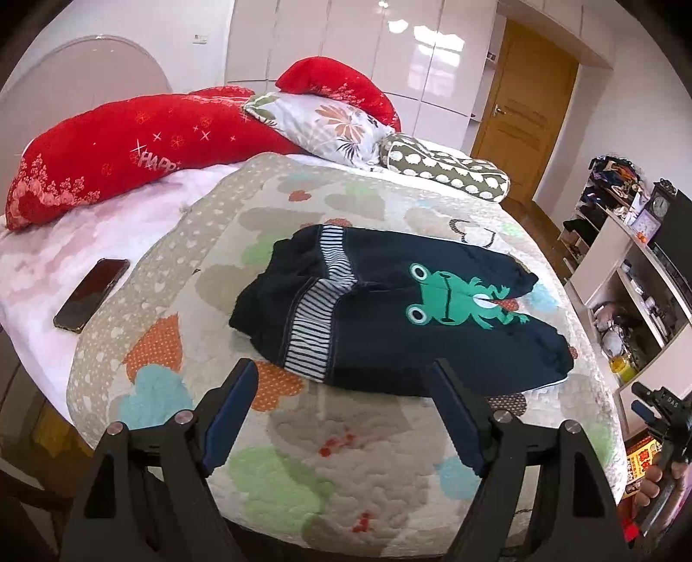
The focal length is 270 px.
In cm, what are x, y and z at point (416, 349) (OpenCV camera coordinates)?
(8.0, 6.5, 27.7)

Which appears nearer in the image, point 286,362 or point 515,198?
point 286,362

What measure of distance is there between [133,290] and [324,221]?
0.33m

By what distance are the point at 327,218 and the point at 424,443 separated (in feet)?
1.28

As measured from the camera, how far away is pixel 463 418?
7.3 cm

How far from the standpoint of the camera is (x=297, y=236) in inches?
14.47

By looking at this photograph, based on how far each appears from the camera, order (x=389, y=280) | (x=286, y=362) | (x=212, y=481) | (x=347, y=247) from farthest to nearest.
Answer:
(x=347, y=247), (x=389, y=280), (x=286, y=362), (x=212, y=481)

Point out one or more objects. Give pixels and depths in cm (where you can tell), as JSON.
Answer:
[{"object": "spotted bolster", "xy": [446, 173], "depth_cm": 69.1}, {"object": "floral pillow", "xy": [329, 125], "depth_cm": 64.2}, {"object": "dark phone", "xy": [91, 294]}, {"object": "quilt", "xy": [303, 454], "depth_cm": 19.6}]

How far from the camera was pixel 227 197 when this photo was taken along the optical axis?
0.47 meters

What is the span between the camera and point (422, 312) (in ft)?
1.08

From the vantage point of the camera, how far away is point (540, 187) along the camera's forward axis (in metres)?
2.37

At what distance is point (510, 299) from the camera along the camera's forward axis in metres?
0.39

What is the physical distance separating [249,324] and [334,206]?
12.67 inches

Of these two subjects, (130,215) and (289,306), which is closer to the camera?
(289,306)

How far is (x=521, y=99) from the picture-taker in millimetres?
1771

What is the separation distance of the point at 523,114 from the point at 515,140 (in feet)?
1.13

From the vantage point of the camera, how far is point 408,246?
16.32 inches

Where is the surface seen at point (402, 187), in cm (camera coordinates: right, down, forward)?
(15.6, -26.8, 65.0)
